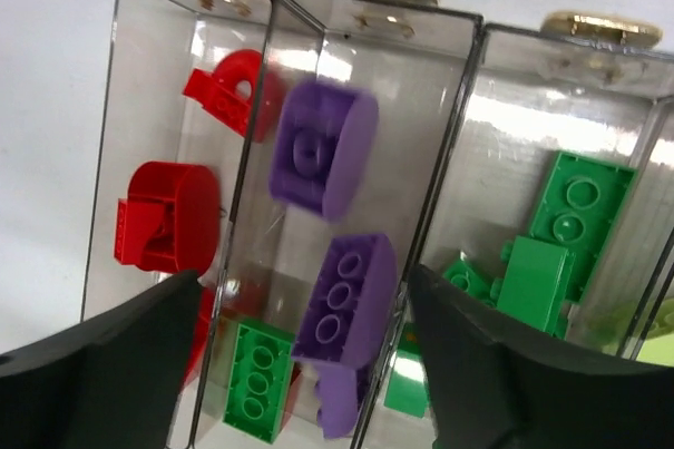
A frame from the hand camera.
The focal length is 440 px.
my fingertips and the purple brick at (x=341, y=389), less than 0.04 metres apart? no
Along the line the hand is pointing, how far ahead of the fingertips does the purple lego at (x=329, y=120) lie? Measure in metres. The gripper's remaining advance to be level with the purple lego at (x=329, y=120) is 0.073 metres.
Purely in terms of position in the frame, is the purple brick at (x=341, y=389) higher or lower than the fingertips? In the frame, the purple brick at (x=341, y=389) appears lower than the fingertips.
